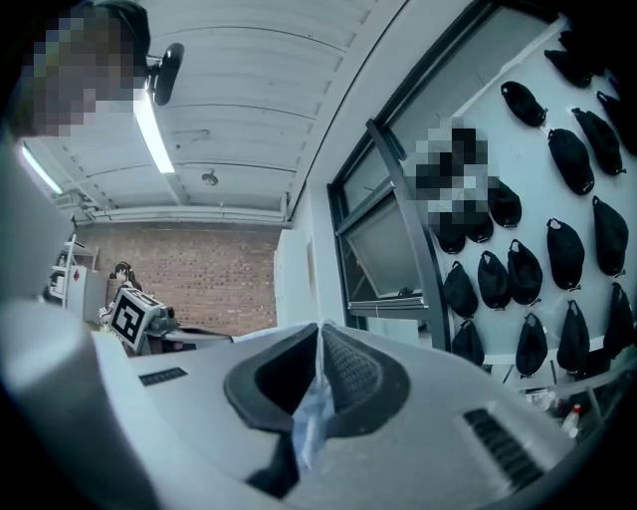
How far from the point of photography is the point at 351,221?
4.518ft

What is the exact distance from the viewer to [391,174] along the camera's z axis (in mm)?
896

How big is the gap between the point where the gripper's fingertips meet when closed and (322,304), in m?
1.36

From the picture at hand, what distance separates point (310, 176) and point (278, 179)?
588 millimetres

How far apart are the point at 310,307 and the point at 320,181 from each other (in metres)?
1.52

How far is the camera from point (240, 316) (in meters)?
2.01

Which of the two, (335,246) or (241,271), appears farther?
(241,271)

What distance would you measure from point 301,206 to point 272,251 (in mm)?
926

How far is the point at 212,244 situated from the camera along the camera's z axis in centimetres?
218.0

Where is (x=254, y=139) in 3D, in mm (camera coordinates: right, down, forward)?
(-740, -1267, 1425)

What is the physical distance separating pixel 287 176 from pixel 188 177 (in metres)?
1.50

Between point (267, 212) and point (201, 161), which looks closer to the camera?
point (201, 161)

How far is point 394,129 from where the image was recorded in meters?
1.01

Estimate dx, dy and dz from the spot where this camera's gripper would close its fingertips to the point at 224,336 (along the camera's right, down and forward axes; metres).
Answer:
(-0.136, 0.079, 0.081)

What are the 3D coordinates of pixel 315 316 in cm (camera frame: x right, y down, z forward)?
(-3.3, 62.3, 133.6)

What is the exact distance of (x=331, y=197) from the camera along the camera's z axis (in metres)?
1.83

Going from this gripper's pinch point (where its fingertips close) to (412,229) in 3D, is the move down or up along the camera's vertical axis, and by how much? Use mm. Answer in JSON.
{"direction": "up", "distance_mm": 168}

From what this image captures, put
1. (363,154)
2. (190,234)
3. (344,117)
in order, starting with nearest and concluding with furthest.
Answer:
1. (344,117)
2. (363,154)
3. (190,234)

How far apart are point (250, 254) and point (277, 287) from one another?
0.79 metres

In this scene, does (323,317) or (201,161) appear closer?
(323,317)

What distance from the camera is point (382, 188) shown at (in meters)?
0.99

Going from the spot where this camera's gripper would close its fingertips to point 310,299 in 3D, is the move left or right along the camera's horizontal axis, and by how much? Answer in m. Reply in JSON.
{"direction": "left", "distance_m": 0.073}

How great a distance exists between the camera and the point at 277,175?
2.03 meters

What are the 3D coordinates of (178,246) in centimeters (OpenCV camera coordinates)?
(-230.8, -5.4, 194.6)

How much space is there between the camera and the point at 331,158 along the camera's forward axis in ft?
5.01

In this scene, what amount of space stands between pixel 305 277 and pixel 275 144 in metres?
1.57

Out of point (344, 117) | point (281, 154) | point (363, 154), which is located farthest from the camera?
point (281, 154)
